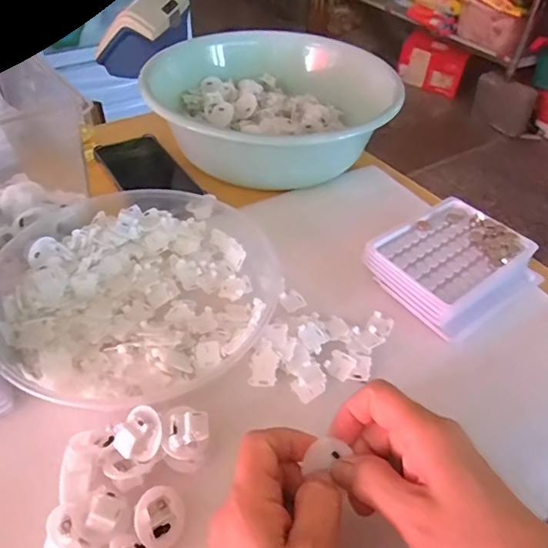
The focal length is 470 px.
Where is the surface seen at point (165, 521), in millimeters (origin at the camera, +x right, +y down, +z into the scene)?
(-64, 146, 274)

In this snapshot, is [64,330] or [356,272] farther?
[356,272]

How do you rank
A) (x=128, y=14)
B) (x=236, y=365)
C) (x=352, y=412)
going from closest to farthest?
(x=352, y=412) → (x=236, y=365) → (x=128, y=14)

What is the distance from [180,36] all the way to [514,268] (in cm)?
92.8

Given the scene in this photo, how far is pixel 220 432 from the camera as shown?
0.32 meters

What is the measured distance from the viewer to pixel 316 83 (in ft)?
2.10

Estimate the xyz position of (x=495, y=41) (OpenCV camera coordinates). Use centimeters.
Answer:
(98.2, -103.0, 206.8)

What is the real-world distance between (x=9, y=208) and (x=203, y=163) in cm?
21.2

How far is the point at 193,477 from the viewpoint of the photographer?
30.0 centimetres

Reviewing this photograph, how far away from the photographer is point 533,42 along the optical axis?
1908 mm

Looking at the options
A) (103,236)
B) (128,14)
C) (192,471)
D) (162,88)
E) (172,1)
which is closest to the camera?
(192,471)

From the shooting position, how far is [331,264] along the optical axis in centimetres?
45.2

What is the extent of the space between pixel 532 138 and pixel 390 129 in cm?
64.3

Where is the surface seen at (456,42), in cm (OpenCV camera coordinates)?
(87.7, -110.9, 223.4)

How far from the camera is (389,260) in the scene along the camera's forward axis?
1.321 ft

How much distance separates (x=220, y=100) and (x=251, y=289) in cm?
29.4

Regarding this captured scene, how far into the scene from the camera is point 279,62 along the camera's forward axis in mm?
657

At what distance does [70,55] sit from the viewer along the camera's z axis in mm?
1563

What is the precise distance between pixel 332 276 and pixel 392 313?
69 mm

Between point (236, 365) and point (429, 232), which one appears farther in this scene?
point (429, 232)

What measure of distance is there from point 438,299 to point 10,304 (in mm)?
340

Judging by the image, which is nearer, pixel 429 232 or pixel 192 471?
pixel 192 471

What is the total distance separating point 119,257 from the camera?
42.2 cm
